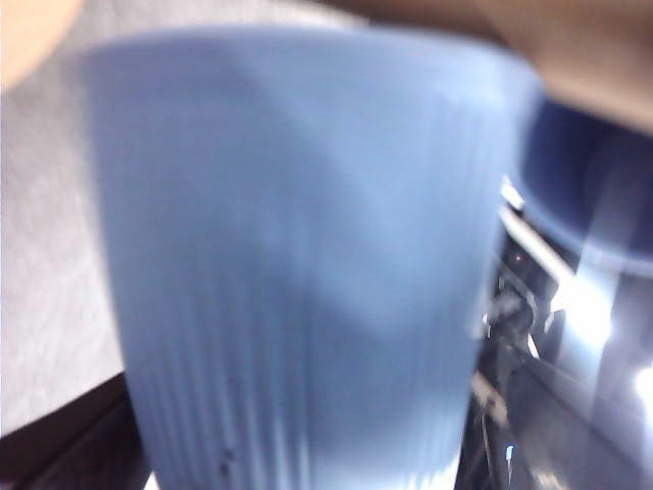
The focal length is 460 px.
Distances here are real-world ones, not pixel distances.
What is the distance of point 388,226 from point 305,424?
0.036 m

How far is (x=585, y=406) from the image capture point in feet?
0.305

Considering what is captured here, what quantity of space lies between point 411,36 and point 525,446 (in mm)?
90

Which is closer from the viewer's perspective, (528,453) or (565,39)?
(565,39)

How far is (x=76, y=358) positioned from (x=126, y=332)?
0.773 feet

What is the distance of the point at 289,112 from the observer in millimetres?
65

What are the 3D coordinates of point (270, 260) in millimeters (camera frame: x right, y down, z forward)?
(-10, 2, 70)

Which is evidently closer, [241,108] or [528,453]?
[241,108]

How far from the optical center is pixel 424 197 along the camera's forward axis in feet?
0.239

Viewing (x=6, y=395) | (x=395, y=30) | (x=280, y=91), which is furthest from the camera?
(x=6, y=395)

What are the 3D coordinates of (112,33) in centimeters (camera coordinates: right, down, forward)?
(-10.1, -9.4, 20.8)

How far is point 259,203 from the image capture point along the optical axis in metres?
0.068

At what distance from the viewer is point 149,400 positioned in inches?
3.29

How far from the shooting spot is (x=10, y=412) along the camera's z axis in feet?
0.770

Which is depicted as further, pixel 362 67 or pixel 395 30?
pixel 395 30

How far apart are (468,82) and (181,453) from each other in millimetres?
79

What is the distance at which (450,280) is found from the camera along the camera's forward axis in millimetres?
80

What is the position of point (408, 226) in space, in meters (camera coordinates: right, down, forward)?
(0.011, -0.003, 0.073)

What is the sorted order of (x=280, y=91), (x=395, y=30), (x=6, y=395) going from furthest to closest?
(x=6, y=395)
(x=395, y=30)
(x=280, y=91)

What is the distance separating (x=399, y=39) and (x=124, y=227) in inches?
1.98

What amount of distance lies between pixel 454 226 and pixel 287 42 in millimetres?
38

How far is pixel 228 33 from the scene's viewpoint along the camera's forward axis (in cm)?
6.4

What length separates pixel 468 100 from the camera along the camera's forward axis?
7.2 centimetres
